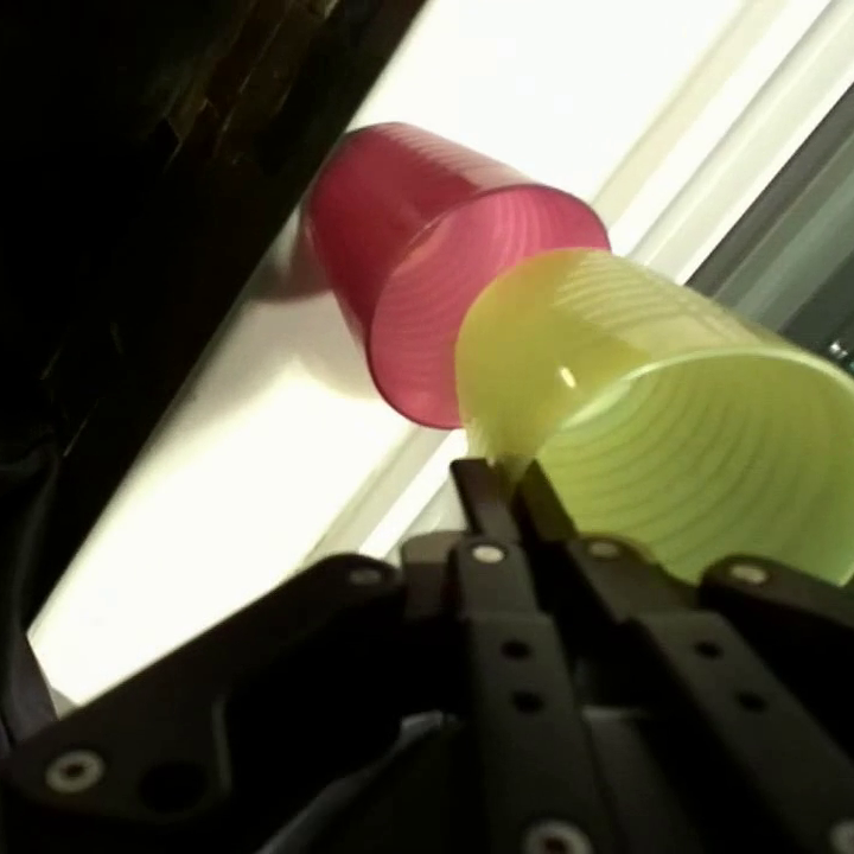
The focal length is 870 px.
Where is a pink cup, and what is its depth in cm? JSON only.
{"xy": [424, 215], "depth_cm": 21.9}
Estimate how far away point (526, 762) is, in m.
0.078
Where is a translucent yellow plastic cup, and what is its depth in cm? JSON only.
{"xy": [708, 443], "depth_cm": 18.8}
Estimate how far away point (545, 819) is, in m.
0.071
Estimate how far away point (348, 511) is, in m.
0.389
